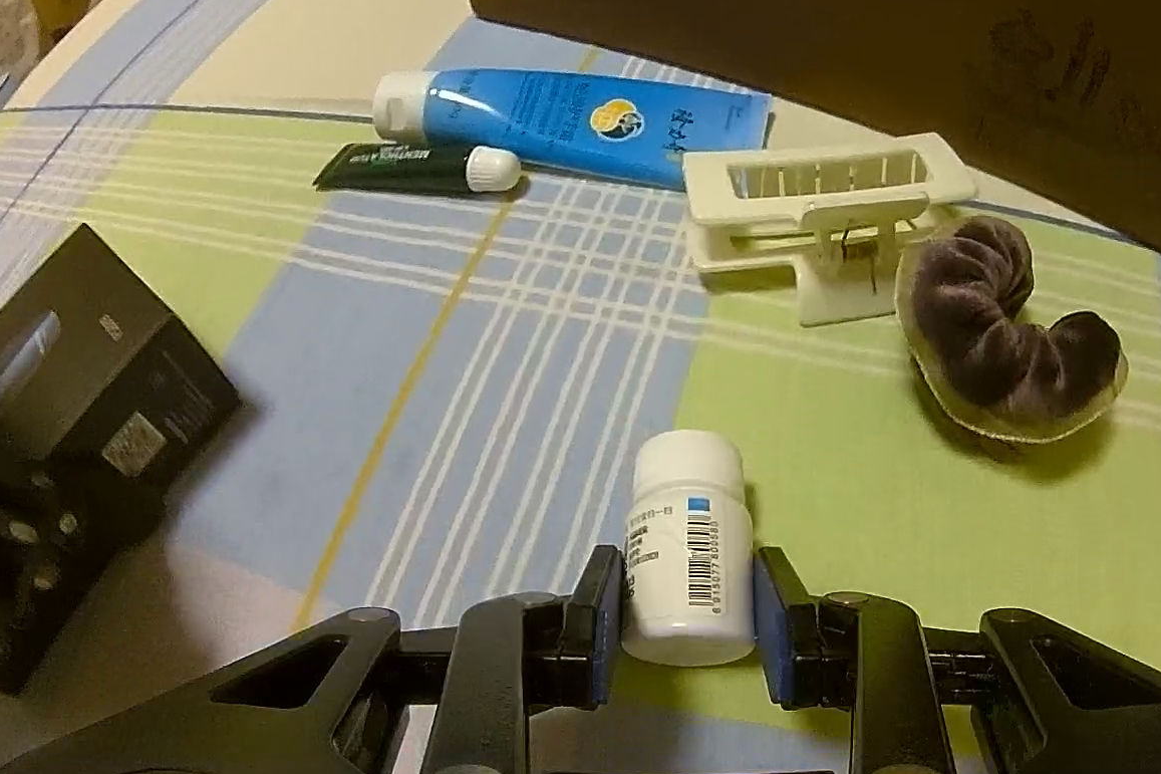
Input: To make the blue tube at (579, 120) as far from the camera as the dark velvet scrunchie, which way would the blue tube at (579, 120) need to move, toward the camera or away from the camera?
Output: toward the camera
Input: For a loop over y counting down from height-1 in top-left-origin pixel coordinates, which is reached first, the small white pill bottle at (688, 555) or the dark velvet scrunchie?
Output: the small white pill bottle
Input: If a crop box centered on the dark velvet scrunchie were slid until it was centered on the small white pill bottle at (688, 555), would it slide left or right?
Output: left
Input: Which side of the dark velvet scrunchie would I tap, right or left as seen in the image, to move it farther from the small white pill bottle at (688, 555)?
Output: left
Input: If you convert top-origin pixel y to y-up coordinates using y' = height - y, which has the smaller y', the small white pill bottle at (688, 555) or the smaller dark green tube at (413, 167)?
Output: the small white pill bottle
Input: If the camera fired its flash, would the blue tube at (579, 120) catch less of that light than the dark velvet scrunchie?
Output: yes
